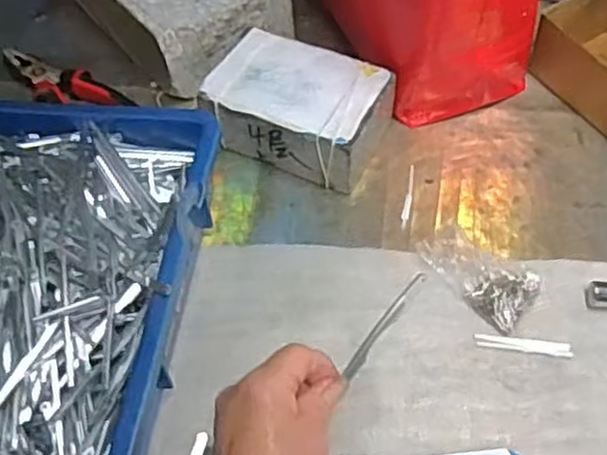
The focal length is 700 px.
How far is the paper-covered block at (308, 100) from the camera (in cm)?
63.4
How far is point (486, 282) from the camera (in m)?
0.540
